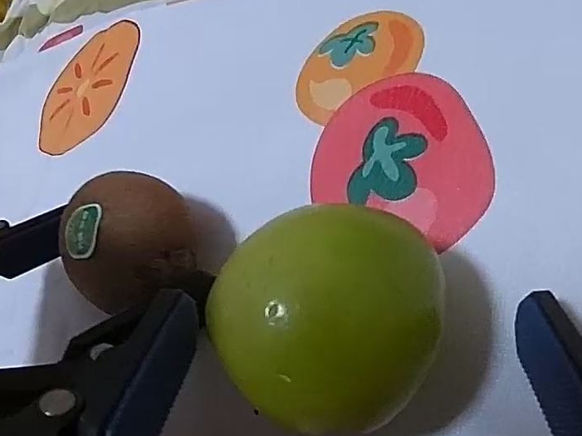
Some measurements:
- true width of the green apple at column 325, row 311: 4.8cm
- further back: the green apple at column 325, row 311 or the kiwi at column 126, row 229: the kiwi
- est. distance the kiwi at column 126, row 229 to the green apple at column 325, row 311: 7.9cm
